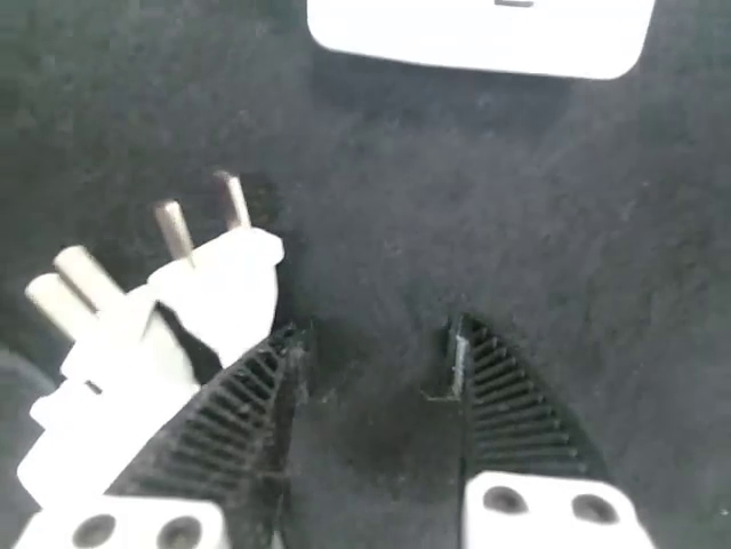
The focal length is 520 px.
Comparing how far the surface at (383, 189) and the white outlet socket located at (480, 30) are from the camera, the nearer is the white outlet socket located at (480, 30).
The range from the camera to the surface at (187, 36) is 4 inches.
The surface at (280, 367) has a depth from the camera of 4 inches.
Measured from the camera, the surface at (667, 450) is 5 inches away.
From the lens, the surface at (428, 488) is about 5 inches away.
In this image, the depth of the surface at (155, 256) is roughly 4 inches.
